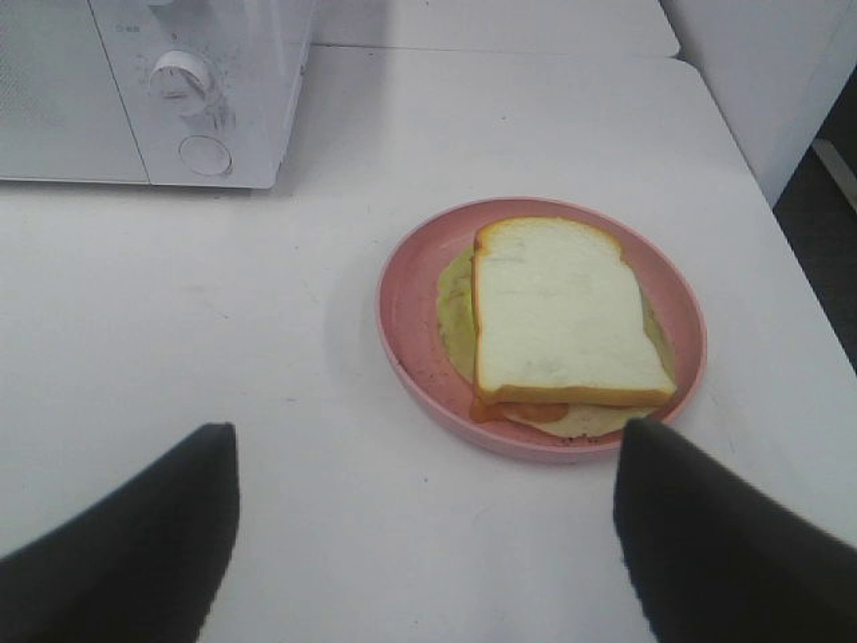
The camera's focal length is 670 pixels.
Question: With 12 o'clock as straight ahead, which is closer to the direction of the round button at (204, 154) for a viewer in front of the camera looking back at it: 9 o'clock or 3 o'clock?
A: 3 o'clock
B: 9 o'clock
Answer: A

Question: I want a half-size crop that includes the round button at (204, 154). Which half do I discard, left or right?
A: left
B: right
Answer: B

